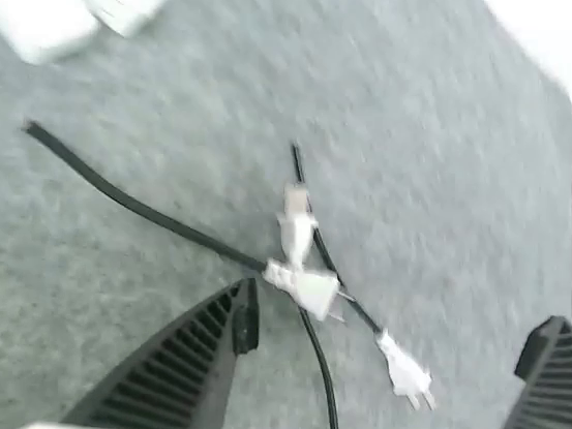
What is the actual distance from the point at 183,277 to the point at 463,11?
1.273 ft

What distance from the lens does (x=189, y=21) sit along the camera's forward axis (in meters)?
0.254

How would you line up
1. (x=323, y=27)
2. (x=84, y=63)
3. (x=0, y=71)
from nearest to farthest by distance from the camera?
(x=0, y=71)
(x=84, y=63)
(x=323, y=27)

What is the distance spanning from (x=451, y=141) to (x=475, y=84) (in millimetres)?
83

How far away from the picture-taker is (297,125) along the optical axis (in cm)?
28.9

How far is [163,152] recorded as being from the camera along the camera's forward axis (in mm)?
232

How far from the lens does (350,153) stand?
313mm

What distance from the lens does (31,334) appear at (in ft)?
0.610

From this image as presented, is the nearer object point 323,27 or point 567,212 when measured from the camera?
point 323,27

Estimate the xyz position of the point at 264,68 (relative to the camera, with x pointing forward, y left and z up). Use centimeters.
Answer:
(28.0, 1.3, 8.8)

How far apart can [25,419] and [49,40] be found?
147 millimetres

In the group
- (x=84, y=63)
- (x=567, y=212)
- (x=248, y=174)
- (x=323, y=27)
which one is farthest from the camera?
(x=567, y=212)

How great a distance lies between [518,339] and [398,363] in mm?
174

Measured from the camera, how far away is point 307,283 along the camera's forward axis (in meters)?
0.248

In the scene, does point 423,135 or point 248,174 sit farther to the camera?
point 423,135

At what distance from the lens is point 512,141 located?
1.525ft

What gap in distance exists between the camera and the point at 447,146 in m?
0.390

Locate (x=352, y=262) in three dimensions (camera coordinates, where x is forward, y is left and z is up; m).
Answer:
(0.298, -0.043, -0.031)

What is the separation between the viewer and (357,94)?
0.329m

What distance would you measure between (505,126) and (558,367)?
41.9 cm

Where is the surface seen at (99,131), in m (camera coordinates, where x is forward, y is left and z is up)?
(0.215, 0.084, 0.038)

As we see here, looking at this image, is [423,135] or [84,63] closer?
[84,63]

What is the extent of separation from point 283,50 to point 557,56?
0.396 meters
